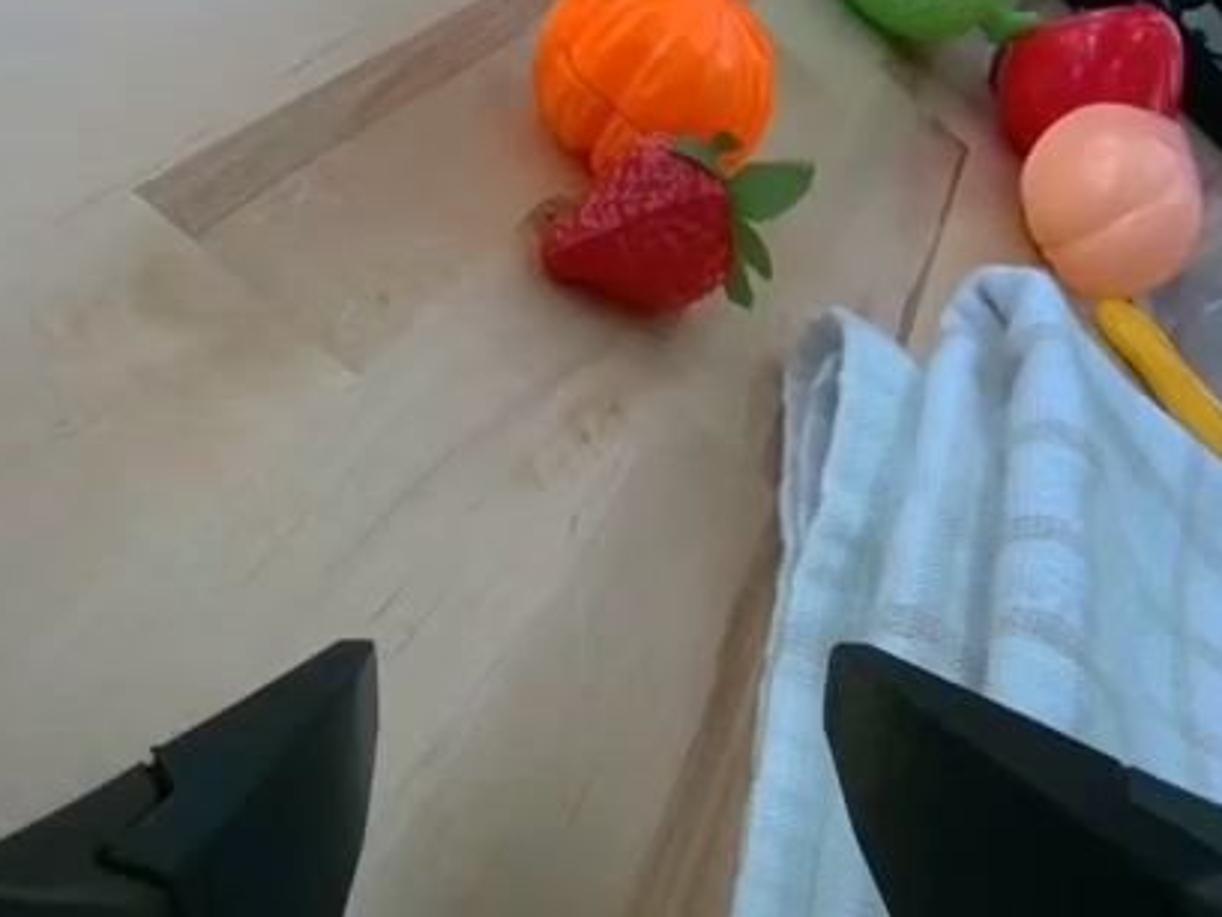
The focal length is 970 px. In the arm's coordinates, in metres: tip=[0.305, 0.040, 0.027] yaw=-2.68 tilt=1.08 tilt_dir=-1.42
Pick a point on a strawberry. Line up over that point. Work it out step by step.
Strawberry: pixel (669, 232)
Where the gripper would land: (491, 766)
Offset right in the image ≈ 0.019 m
Offset up in the image ≈ 0.095 m
Image right, in the arm's axes = (cos(yaw), sin(yaw)) = (cos(-2.68), sin(-2.68)) = (-0.895, -0.445)
Image up, in the arm's axes = (-sin(yaw), cos(yaw)) = (0.445, -0.895)
Move = offset right · image right + offset up · image up = 0.019 · (-0.895, -0.445) + 0.095 · (0.445, -0.895) = (0.025, -0.093) m
Goal = tip + move = (0.305, 0.040) + (0.025, -0.093) = (0.330, -0.053) m
Distance to move = √(0.025² + (-0.093)²) = 0.096 m
Lined up before moving (within 0.02 m)? 0.096 ≥ 0.02, so no
